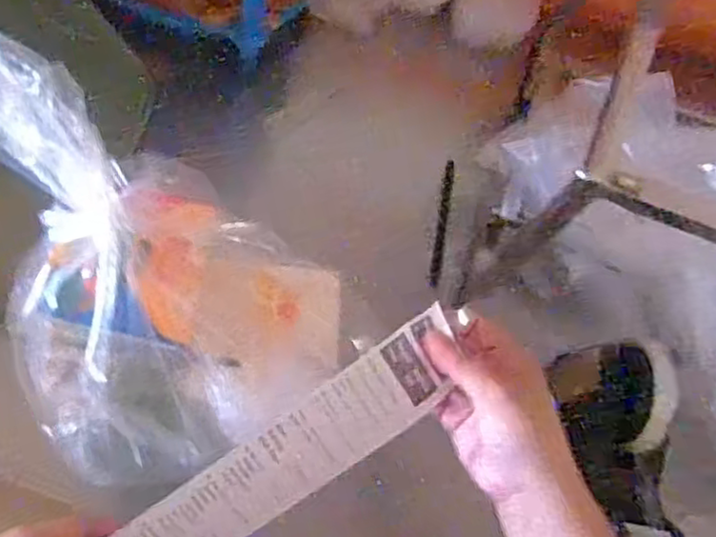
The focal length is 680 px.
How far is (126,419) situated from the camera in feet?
1.394

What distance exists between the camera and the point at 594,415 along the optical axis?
58.3 centimetres

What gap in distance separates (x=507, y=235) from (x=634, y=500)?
24.3 centimetres

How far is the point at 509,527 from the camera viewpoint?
16.82 inches

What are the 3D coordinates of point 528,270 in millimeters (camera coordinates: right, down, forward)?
(152, 1, 676)

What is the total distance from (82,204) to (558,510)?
0.327m

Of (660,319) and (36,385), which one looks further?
(660,319)

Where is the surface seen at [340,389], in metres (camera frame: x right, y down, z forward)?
(-0.012, 0.069, 0.398)

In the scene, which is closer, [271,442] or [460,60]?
[271,442]

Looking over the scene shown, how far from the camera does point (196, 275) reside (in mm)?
446

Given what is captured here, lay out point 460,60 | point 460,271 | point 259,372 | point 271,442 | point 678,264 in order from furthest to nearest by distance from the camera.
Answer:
1. point 460,60
2. point 460,271
3. point 678,264
4. point 259,372
5. point 271,442

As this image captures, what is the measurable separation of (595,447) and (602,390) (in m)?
0.044

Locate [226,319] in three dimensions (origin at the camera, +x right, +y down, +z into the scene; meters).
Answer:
(-0.090, 0.034, 0.452)

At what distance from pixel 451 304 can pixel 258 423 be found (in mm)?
313

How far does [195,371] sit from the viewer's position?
426 millimetres

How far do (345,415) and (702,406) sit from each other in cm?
35.1

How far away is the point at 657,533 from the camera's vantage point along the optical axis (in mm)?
545

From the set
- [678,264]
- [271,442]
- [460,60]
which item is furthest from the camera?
[460,60]

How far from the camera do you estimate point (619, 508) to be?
0.566 meters

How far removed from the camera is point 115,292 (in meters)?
0.403

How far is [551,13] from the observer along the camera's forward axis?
75.4 cm

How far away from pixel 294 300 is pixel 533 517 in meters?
0.205

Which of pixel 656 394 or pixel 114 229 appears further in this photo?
pixel 656 394
